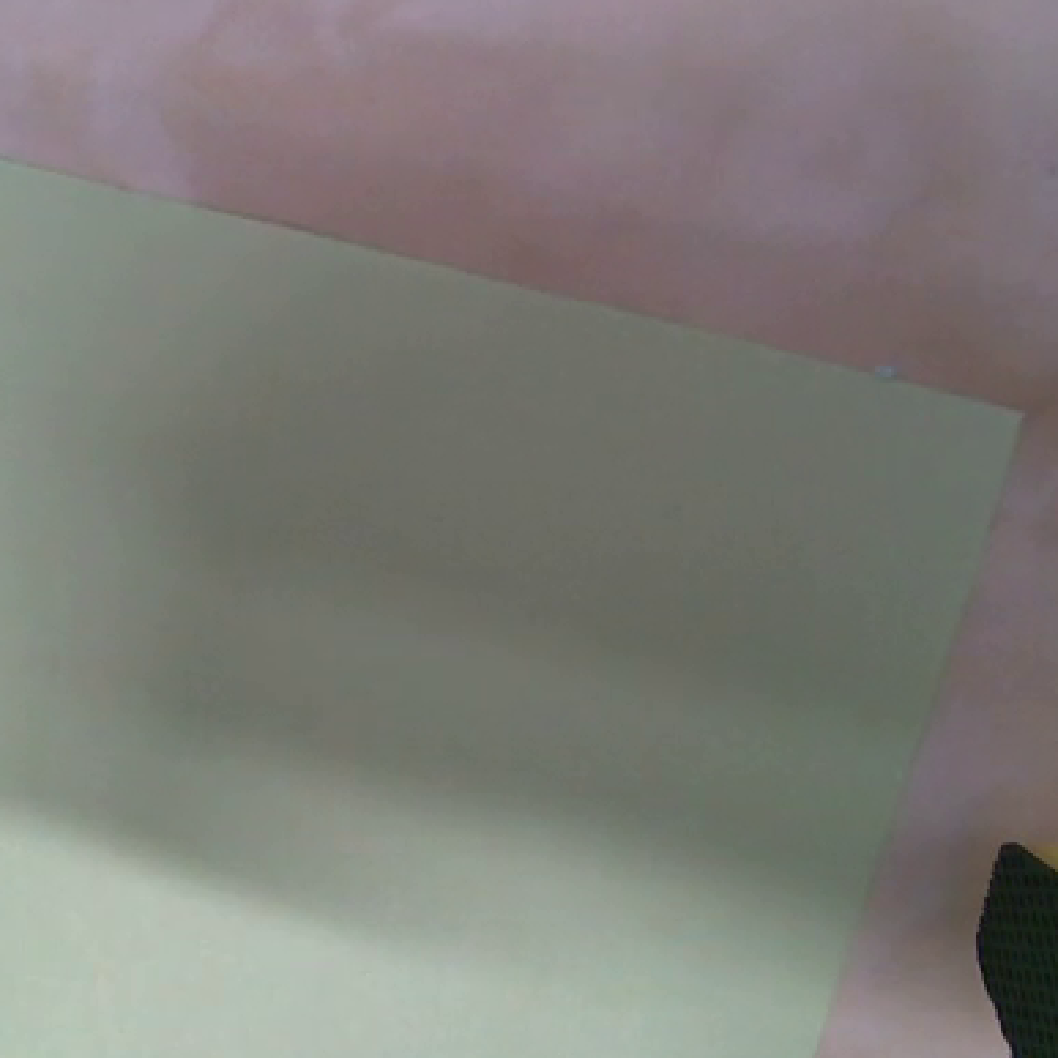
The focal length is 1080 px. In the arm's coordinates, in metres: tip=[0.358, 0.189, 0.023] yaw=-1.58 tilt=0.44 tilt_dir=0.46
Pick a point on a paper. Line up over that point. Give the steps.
Paper: pixel (389, 671)
Spot straight below the gripper: (498, 842)
Offset right in the picture ≈ -0.010 m
Offset up in the picture ≈ 0.017 m
Picture right, in the arm's axes = (cos(yaw), sin(yaw)) = (cos(-1.58), sin(-1.58)) = (-0.009, -1.000)
Picture up, in the arm's axes = (-sin(yaw), cos(yaw)) = (1.000, -0.009)
Move = offset right * picture right + offset up * picture up = -0.010 * (-0.009, -1.000) + 0.017 * (1.000, -0.009) = (0.017, 0.010) m
New position = tip + move = (0.358, 0.189) + (0.017, 0.010) = (0.375, 0.199) m
Length of the move = sqrt(0.017^2 + 0.010^2) = 0.01972 m
Lined up before the move (within 0.02 m)? 0.01972 < 0.02, so yes
